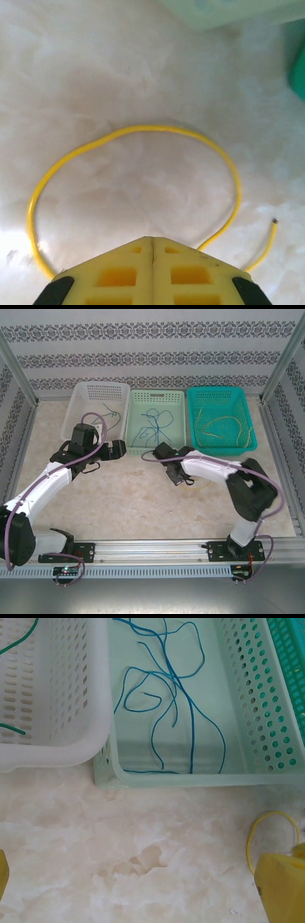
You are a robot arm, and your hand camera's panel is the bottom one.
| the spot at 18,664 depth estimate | 0.25 meters |
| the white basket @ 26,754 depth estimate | 0.14 meters |
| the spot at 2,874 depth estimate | 0.09 meters |
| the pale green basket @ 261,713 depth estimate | 0.36 meters |
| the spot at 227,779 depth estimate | 0.24 meters |
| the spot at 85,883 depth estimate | 0.23 meters |
